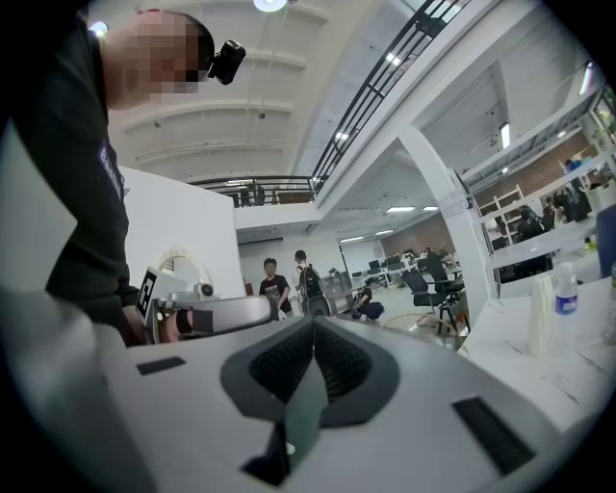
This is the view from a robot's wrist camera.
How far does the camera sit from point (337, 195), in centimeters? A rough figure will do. Roughly 259 cm.
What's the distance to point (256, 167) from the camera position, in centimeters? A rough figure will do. Roughly 548 cm.
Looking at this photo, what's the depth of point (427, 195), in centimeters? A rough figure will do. Roughly 393 cm.
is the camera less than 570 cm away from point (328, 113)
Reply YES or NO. YES.
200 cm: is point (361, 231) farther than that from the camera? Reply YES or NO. YES.
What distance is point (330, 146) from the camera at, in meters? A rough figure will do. Roughly 2.72 m.
